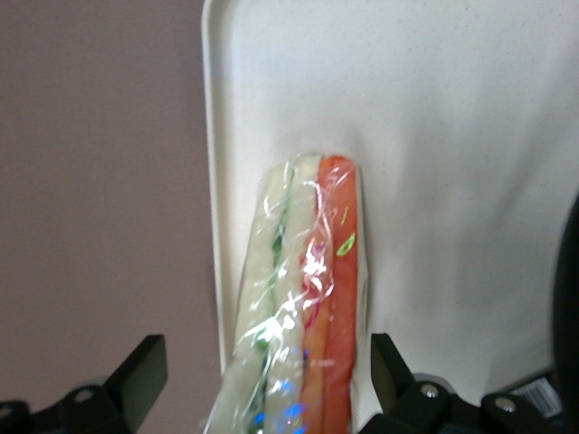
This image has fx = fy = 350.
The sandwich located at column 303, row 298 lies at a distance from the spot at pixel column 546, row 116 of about 5.1 in.
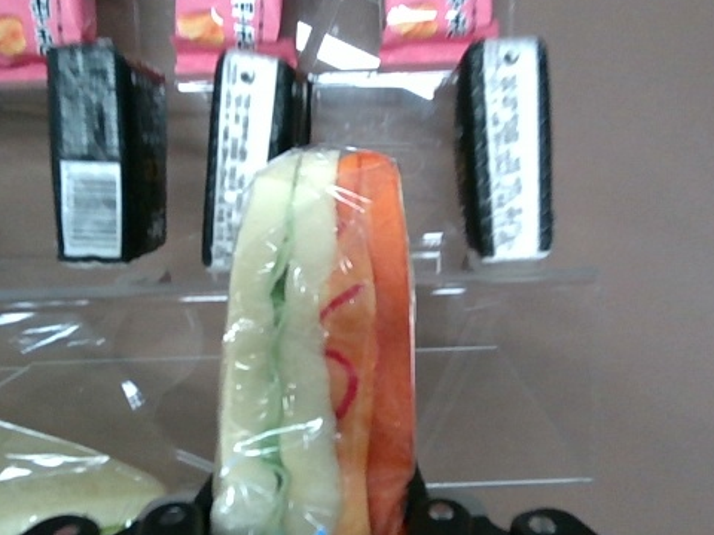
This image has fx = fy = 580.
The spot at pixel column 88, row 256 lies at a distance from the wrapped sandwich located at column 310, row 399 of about 4.5 in.
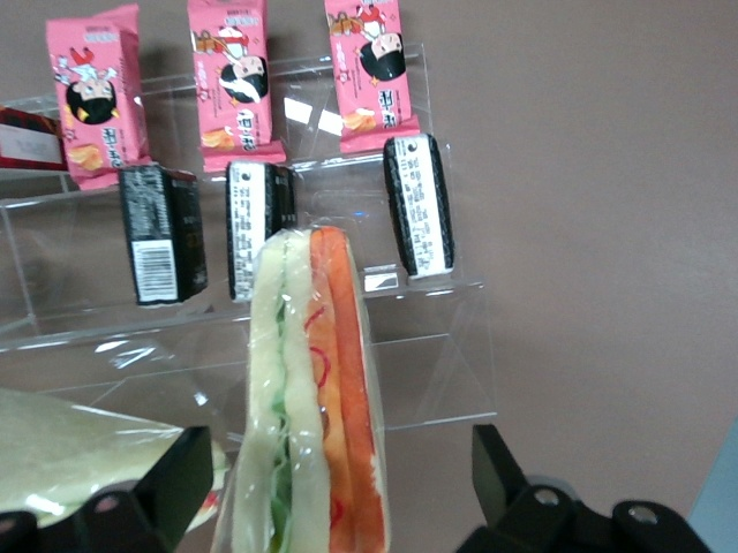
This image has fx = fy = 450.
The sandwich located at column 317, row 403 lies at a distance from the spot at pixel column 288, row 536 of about 1.8 in.
